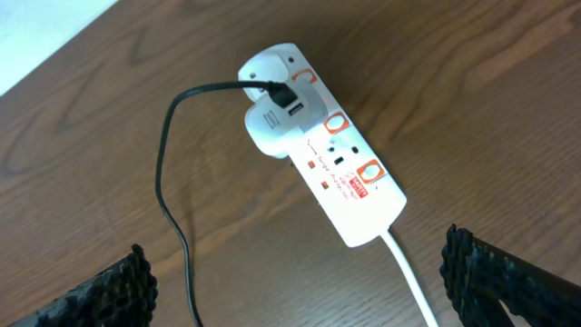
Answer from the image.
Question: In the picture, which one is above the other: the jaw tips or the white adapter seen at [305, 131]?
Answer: the white adapter seen at [305, 131]

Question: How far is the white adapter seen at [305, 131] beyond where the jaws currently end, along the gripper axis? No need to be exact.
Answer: 0.16m

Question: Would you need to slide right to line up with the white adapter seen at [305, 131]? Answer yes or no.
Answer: yes

